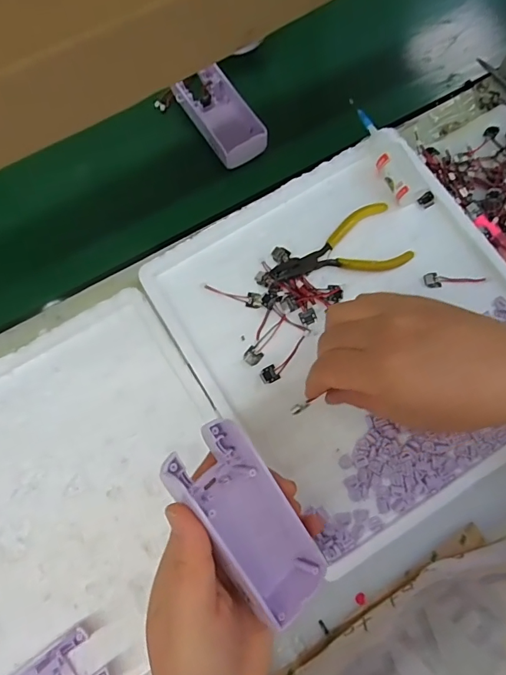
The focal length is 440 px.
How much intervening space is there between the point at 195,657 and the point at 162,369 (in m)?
0.191

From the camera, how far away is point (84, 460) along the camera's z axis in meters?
0.326

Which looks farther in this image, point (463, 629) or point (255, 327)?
point (255, 327)

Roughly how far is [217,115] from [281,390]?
277mm

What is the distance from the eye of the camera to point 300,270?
0.353 metres

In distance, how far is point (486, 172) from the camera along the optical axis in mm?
404

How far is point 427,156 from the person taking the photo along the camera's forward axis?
398 millimetres

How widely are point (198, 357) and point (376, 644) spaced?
217 mm

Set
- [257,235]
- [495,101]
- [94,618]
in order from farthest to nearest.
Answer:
[495,101]
[257,235]
[94,618]

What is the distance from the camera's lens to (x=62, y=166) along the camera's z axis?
0.421m

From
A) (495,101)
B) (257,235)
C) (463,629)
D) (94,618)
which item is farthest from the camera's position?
(495,101)

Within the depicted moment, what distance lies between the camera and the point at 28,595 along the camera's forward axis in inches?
11.94

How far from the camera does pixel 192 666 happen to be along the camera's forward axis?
195 millimetres

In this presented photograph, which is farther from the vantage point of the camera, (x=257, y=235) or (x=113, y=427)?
(x=257, y=235)

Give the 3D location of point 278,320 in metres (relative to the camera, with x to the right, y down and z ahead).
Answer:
(0.020, -0.013, 0.348)

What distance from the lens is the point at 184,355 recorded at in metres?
0.340

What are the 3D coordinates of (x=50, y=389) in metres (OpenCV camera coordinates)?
(-0.153, 0.040, 0.339)

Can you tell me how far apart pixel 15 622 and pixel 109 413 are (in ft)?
0.501

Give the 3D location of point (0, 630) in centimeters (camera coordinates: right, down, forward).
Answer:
(-17.2, 20.0, 29.7)

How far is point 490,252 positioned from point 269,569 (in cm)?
28.9

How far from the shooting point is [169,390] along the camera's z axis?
33.4cm

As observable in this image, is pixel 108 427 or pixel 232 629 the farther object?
pixel 108 427

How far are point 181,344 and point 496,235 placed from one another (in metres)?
0.267
